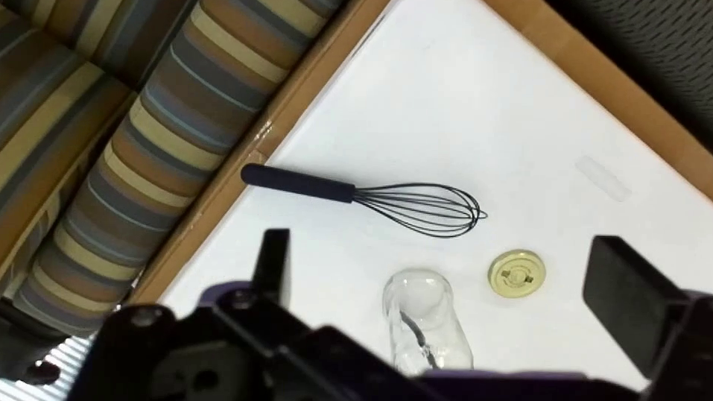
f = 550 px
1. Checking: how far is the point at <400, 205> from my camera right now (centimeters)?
63.0
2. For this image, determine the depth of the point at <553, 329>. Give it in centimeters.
72.4
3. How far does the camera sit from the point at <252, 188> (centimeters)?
61.9
